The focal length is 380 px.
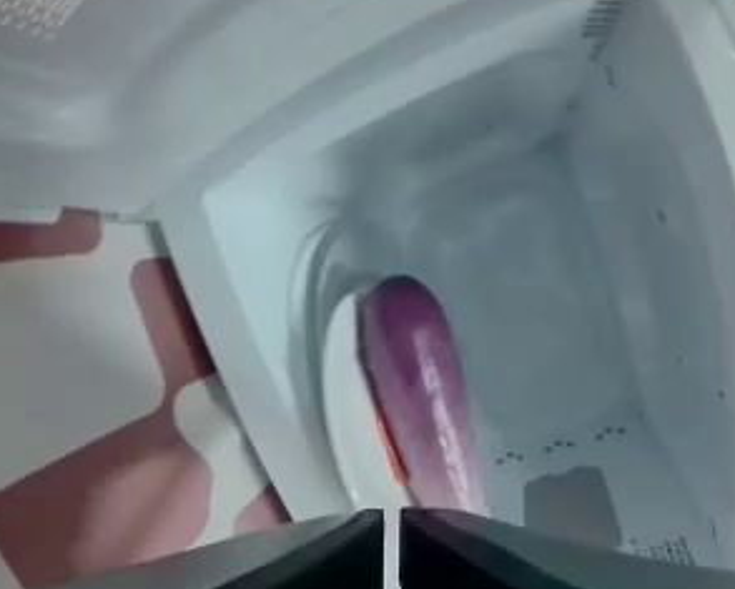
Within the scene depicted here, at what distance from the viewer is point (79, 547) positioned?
4.05 inches

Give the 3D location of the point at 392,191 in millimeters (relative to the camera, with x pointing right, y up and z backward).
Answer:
(23, 95, -344)

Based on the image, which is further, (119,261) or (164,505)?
(119,261)

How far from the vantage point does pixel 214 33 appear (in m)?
0.090

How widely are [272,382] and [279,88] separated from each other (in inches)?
4.64

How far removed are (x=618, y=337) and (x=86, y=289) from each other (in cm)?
40.1

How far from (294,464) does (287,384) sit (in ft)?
0.132

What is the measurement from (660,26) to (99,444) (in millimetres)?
249

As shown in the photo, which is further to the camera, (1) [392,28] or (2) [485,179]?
(2) [485,179]

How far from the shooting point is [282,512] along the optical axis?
0.621 ft

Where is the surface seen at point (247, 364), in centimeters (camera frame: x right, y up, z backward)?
(-5.4, -3.1, -16.5)

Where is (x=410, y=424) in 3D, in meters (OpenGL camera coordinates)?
(0.020, -0.063, -0.175)

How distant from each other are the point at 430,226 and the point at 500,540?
1.086 ft

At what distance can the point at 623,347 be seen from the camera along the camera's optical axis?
1.030ft

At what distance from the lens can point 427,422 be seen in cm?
17.2

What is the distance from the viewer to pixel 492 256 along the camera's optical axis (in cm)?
36.4

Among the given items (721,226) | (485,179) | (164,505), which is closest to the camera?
(721,226)

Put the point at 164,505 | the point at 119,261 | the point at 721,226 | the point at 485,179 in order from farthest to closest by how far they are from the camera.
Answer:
the point at 485,179
the point at 119,261
the point at 164,505
the point at 721,226

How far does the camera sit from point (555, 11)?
0.102 metres

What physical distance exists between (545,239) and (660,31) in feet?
0.880

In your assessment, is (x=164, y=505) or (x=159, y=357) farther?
(x=159, y=357)

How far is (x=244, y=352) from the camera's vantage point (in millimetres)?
165

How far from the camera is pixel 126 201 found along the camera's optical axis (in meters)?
0.145
